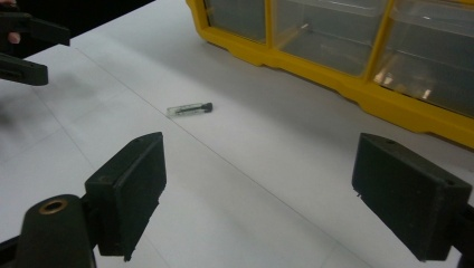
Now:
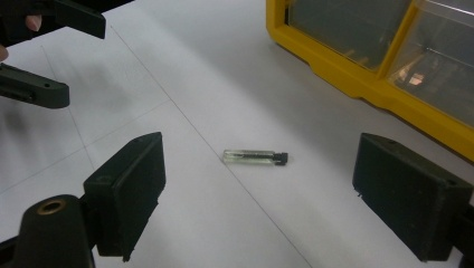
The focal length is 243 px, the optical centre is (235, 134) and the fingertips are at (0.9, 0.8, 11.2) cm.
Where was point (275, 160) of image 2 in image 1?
[203, 108]
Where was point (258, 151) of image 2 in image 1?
[190, 104]
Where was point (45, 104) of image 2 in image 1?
[31, 82]
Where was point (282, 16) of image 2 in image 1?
[205, 21]
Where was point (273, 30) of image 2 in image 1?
[201, 32]
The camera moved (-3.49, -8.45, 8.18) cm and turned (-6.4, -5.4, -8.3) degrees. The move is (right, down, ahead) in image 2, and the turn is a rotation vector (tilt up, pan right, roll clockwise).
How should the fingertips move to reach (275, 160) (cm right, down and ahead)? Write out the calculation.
Same point in image 1: (203, 108)
Lens distortion: small
Corrected for the turn = (203, 108) rotated by (6.4, 5.4, 8.3) degrees = (232, 78)
Parallax in y = 78 - 160 = -82 px
Pixels from centre = 78 - 134 = -56 px
Depth = (focal length * move down - pixels from centre * move ahead) / parallax = (243 * (-8.45) - (-56) * 8.18) / (-82) = (-2053.35 - (-458.08)) / (-82) = -1595.27 / (-82) = 19.5 cm
Right of the camera = (x - centre x) * depth / focal length = (275 - 235) * 19.5 / 243 = 3.2 cm
Down from the camera = (y - centre y) * depth / focal length = (160 - 134) * 19.5 / 243 = 2.1 cm
Offset = (right, down, depth) - fingertips = (3.2, 2.1, 19.5) - (0.9, 0.8, 11.2) = (2.3, 1.3, 8.3) cm
Between the fingers? no
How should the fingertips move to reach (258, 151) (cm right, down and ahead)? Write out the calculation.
Same point in image 1: (190, 104)
Lens distortion: small
Corrected for the turn = (190, 104) rotated by (6.4, 5.4, 8.3) degrees = (219, 72)
Parallax in y = 72 - 151 = -79 px
Pixels from centre = 72 - 134 = -62 px
Depth = (focal length * move down - pixels from centre * move ahead) / parallax = (243 * (-8.45) - (-62) * 8.18) / (-79) = (-2053.35 - (-507.16)) / (-79) = -1546.19 / (-79) = 19.6 cm
Right of the camera = (x - centre x) * depth / focal length = (258 - 235) * 19.6 / 243 = 1.9 cm
Down from the camera = (y - centre y) * depth / focal length = (151 - 134) * 19.6 / 243 = 1.4 cm
Offset = (right, down, depth) - fingertips = (1.9, 1.4, 19.6) - (0.9, 0.8, 11.2) = (1.0, 0.6, 8.4) cm
Between the fingers? no
